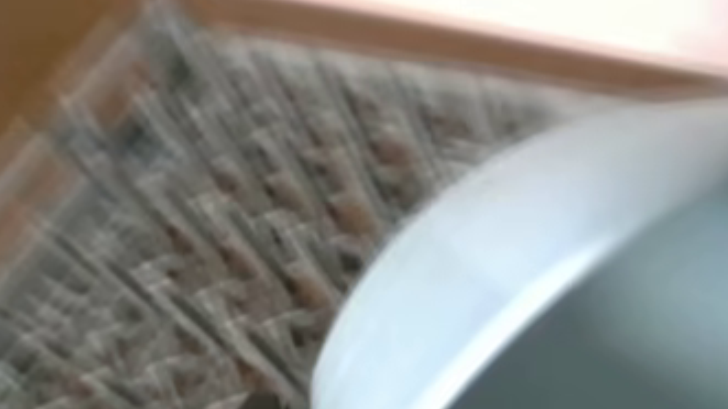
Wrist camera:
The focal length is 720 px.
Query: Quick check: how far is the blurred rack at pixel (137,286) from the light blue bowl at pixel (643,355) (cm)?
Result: The blurred rack at pixel (137,286) and the light blue bowl at pixel (643,355) sit about 39.0 cm from each other.
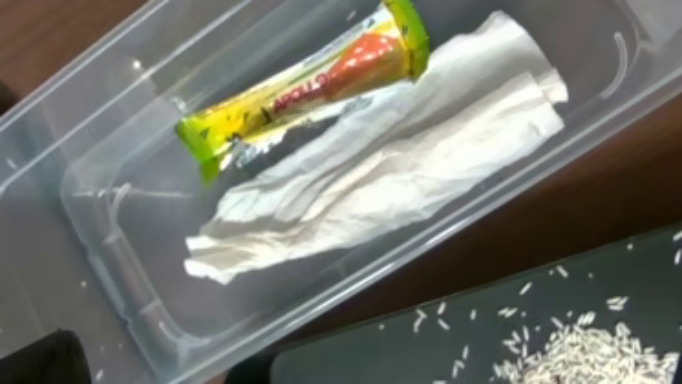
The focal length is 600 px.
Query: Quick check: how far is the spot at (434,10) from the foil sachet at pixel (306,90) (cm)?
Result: The spot at (434,10) and the foil sachet at pixel (306,90) sit about 7.8 cm from each other.
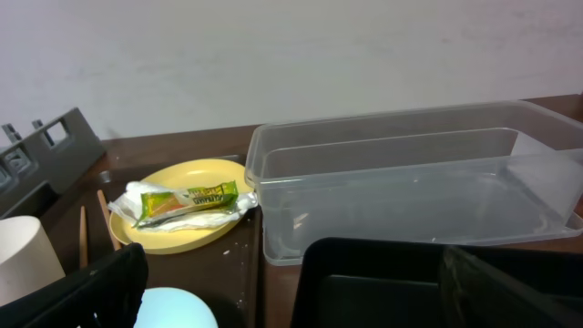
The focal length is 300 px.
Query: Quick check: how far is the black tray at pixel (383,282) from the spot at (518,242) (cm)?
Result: The black tray at pixel (383,282) and the spot at (518,242) sit about 14.5 cm from each other.
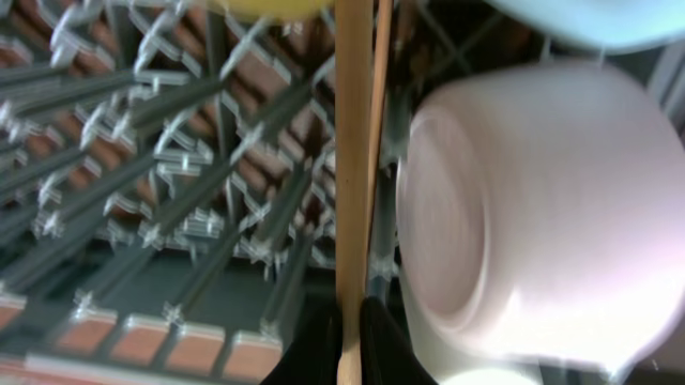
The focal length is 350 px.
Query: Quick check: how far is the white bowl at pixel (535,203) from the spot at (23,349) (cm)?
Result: The white bowl at pixel (535,203) and the spot at (23,349) sit about 30.7 cm from each other.
